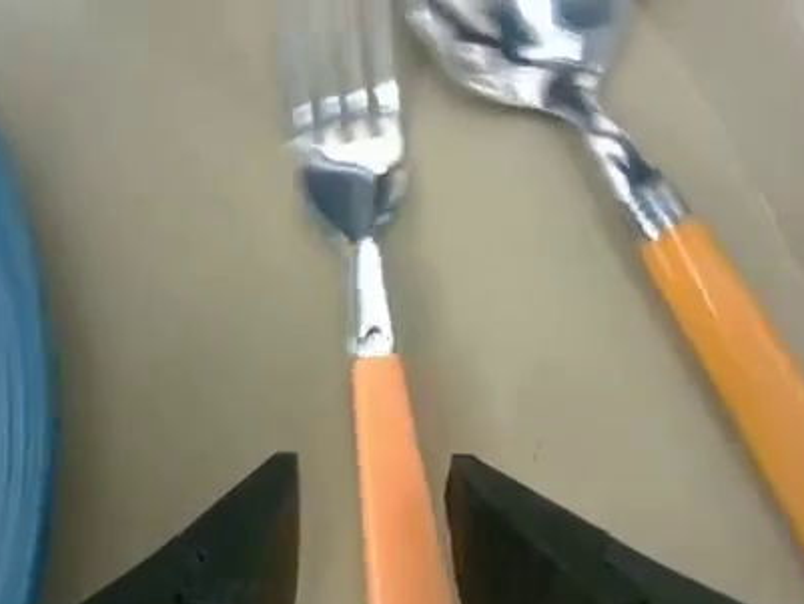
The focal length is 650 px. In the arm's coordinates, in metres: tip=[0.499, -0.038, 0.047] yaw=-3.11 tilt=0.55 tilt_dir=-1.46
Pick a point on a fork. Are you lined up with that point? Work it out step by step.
Fork: at (337, 31)
Going straight down, the gripper lands at: (372, 482)
Error right in the image ~ -0.005 m
Error up in the image ~ 0.099 m
Image right, in the arm's axes = (cos(yaw), sin(yaw)) = (cos(-3.11), sin(-3.11)) = (-1.000, -0.032)
Image up, in the arm's axes = (-sin(yaw), cos(yaw)) = (0.032, -1.000)
Move = error right * image right + error up * image up = -0.005 * (-1.000, -0.032) + 0.099 * (0.032, -1.000) = (0.008, -0.099) m
New position = tip + move = (0.499, -0.038) + (0.008, -0.099) = (0.507, -0.137) m
Length of the move = sqrt(0.008**2 + (-0.099)**2) = 0.099 m
Lined up (within 0.02 m)? 0.099 >= 0.02, so no
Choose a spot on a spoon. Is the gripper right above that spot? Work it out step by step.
Spoon: at (524, 51)
Going straight down, the gripper lands at: (372, 482)
Error right in the image ~ 0.034 m
Error up in the image ~ 0.087 m
Image right, in the arm's axes = (cos(yaw), sin(yaw)) = (cos(-3.11), sin(-3.11)) = (-1.000, -0.032)
Image up, in the arm's axes = (-sin(yaw), cos(yaw)) = (0.032, -1.000)
Move = error right * image right + error up * image up = 0.034 * (-1.000, -0.032) + 0.087 * (0.032, -1.000) = (-0.031, -0.088) m
New position = tip + move = (0.499, -0.038) + (-0.031, -0.088) = (0.468, -0.126) m
Length of the move = sqrt((-0.031)**2 + (-0.088)**2) = 0.093 m
Lined up (within 0.02 m)? 0.093 >= 0.02, so no
